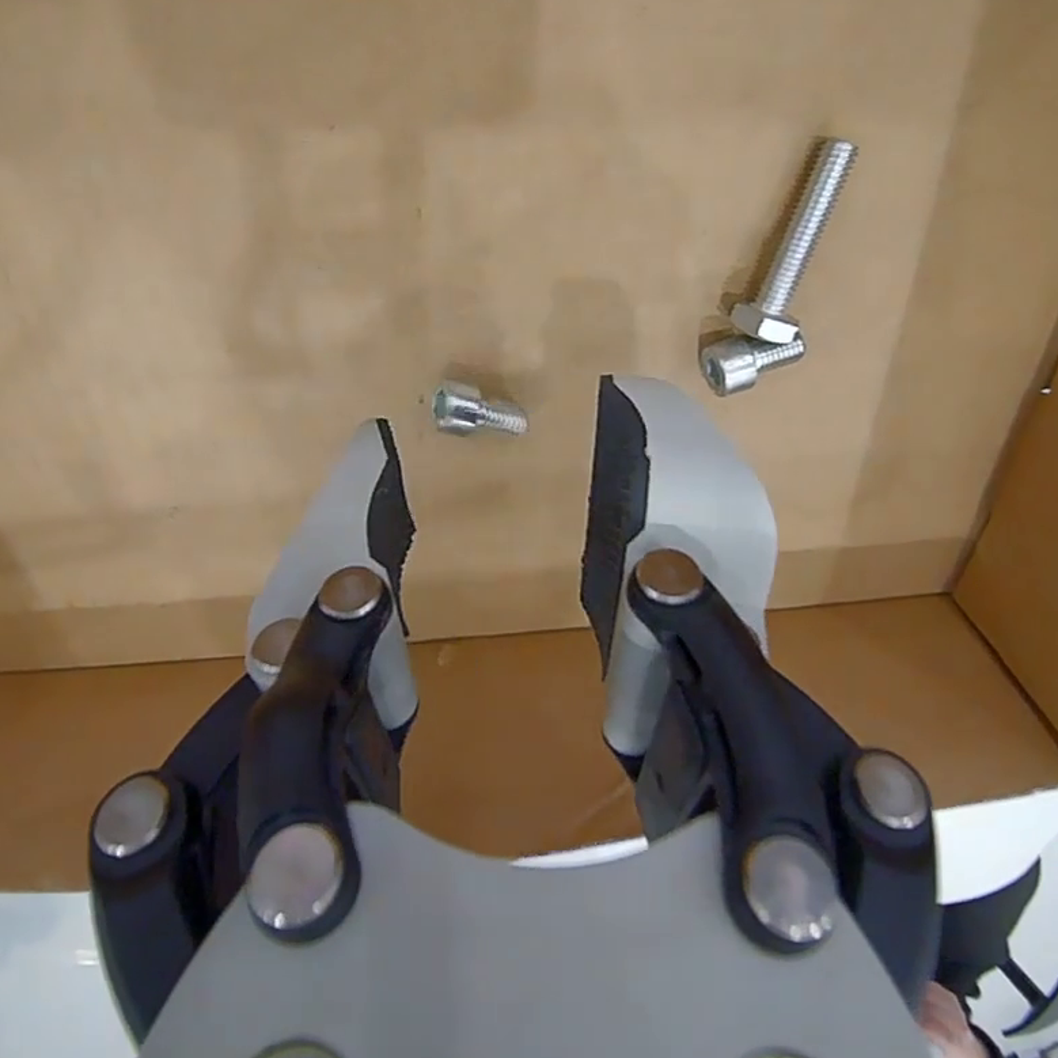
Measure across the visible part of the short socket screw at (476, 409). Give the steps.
Physical span ≈ 2.1 cm
Edges: (431, 405), (526, 414)
Span in pixels = √((526 - 431)² + (414 - 405)²) = 95 px
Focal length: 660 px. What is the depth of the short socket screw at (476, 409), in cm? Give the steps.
Depth = focal length · physical span / span in pixels = 660 · 2.1 / 95 = 14.6 cm
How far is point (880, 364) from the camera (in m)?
0.153
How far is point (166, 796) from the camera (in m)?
0.068
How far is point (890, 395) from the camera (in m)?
0.158
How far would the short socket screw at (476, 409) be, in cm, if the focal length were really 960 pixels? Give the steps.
Depth = focal length · physical span / span in pixels = 960 · 2.1 / 95 = 21.2 cm
